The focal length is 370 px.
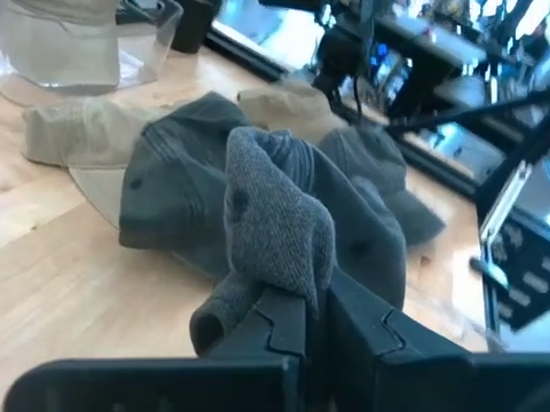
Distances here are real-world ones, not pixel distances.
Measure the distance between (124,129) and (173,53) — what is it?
1.275 ft

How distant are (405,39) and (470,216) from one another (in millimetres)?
613

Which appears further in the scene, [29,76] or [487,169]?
[487,169]

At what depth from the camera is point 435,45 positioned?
1.03 meters

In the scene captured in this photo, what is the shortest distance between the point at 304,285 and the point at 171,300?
23.9 centimetres

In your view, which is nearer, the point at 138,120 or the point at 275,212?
the point at 275,212

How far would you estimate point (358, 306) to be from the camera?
76mm

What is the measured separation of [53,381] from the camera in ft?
0.12

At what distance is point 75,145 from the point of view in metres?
0.34

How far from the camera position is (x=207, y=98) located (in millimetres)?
370

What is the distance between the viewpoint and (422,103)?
109.1 centimetres

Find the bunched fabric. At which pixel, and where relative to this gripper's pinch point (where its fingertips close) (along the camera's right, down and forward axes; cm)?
(274, 229), offset (-0.9, -1.4, -1.5)

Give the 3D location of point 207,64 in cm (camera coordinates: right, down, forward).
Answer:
(-12.5, -26.3, 69.1)

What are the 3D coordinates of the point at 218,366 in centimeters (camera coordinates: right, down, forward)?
(-0.5, 1.5, 3.5)

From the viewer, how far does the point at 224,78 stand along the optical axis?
67.3 cm

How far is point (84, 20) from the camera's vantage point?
17.21 inches

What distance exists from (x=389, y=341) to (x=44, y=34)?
1.636 feet

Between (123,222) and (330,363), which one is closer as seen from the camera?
(330,363)
